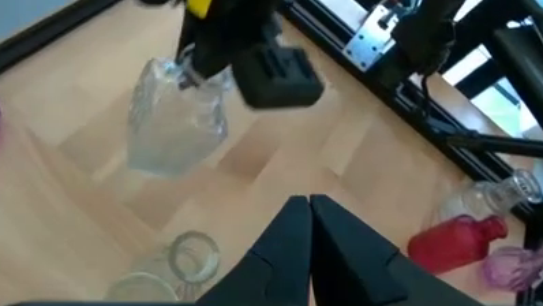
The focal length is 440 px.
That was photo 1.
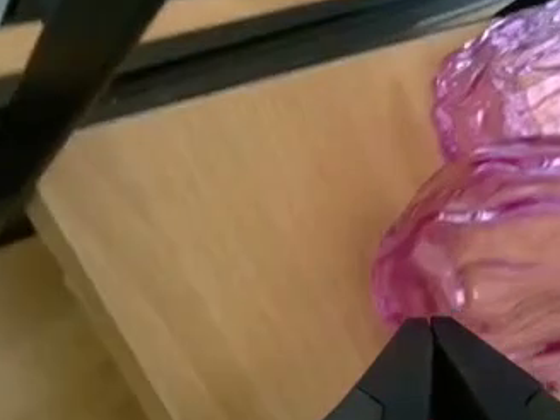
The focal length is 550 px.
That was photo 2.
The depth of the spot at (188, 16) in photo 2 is 16.9 centimetres.
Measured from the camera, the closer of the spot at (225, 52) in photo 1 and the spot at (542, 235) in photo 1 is the spot at (225, 52) in photo 1.
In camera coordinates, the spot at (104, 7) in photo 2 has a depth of 6.8 centimetres.
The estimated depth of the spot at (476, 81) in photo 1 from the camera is 105.4 centimetres.
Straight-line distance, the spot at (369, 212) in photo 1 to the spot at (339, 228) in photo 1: 54.4 centimetres.
